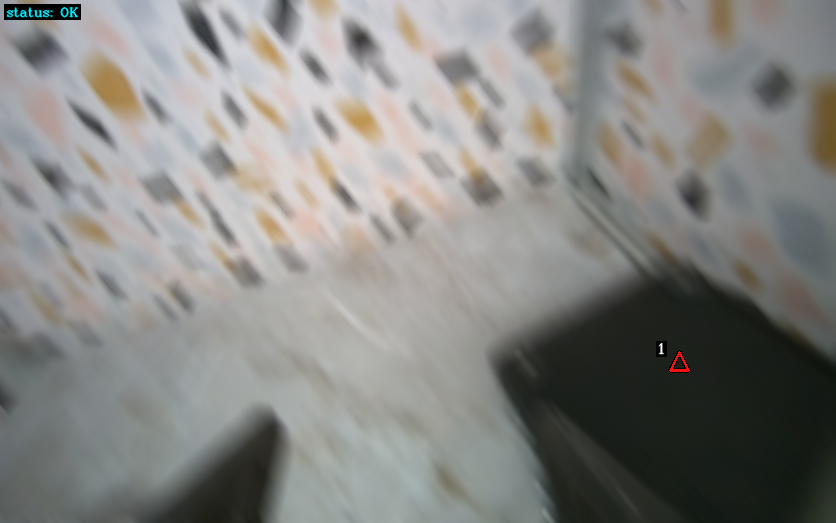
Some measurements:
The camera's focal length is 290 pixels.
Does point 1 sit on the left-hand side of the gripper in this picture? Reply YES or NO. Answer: NO
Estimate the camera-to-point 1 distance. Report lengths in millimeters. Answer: around 221 millimeters
